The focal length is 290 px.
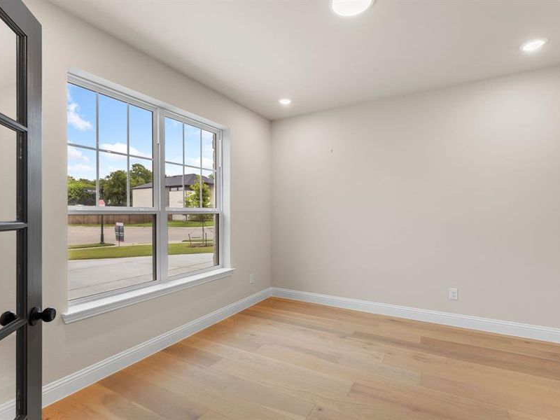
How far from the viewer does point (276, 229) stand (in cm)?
428

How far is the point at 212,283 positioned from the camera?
3226mm

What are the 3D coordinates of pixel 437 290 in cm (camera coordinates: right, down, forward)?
(179, 92, 321)

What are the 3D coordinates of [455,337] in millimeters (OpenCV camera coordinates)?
(1767, 1280, 2851)

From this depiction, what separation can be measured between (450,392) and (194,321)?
231 cm

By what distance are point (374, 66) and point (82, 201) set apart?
110 inches

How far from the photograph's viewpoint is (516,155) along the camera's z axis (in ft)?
9.30

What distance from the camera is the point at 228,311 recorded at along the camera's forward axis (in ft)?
11.3

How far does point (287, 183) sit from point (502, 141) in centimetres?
254

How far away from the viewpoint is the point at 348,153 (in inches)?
147

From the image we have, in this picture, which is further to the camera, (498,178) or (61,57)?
(498,178)

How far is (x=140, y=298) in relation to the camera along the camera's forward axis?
243 centimetres

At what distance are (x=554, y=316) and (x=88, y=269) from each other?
426 cm

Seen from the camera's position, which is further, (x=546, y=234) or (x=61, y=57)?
(x=546, y=234)

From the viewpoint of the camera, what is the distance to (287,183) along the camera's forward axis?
418 centimetres

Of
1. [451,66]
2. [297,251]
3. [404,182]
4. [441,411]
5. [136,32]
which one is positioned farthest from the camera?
[297,251]

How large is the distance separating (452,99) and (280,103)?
198cm

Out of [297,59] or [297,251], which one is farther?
[297,251]

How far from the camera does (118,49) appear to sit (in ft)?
7.64

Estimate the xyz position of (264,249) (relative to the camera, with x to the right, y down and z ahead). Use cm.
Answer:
(-22, 58, 417)

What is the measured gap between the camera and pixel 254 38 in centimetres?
231

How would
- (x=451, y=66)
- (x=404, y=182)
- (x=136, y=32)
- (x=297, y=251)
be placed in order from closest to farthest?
(x=136, y=32)
(x=451, y=66)
(x=404, y=182)
(x=297, y=251)

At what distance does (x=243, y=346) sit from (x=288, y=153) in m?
2.63
